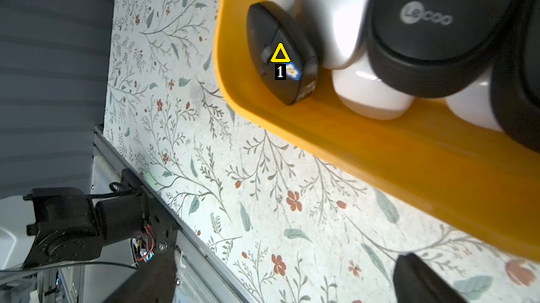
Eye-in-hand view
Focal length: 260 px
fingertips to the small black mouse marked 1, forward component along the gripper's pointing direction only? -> 8.9 centimetres
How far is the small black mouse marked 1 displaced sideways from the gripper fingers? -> 0.6 centimetres left
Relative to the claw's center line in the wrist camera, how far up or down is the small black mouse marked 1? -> 5.0 centimetres up
